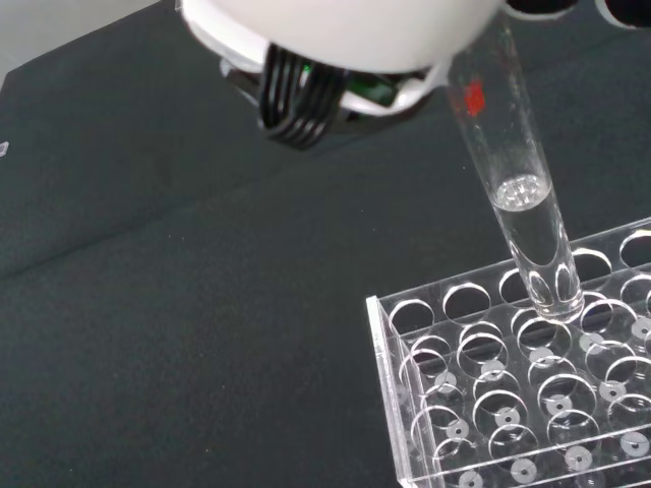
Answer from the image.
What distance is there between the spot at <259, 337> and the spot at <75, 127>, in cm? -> 33.6
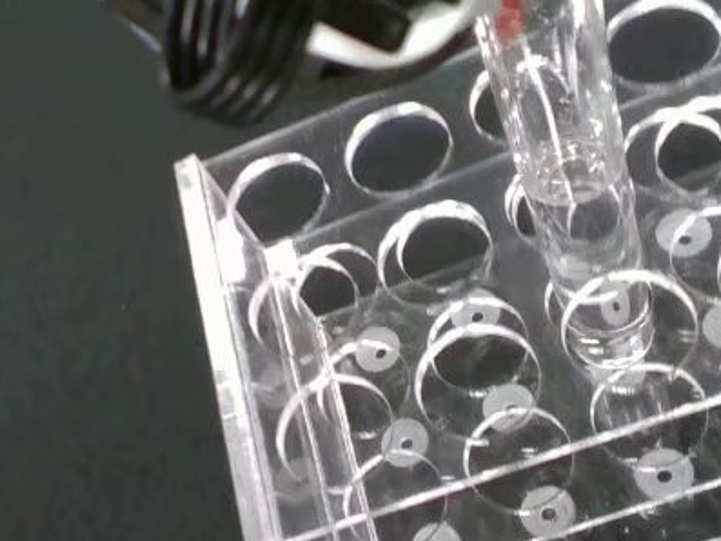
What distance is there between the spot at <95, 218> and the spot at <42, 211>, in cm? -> 1.9
